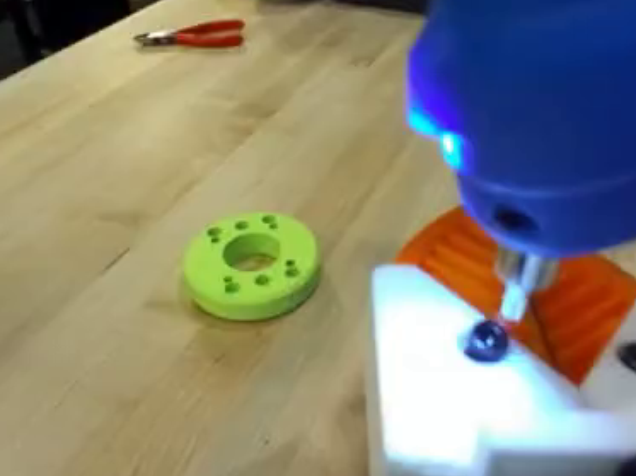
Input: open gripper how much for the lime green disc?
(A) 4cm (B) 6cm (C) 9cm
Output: C
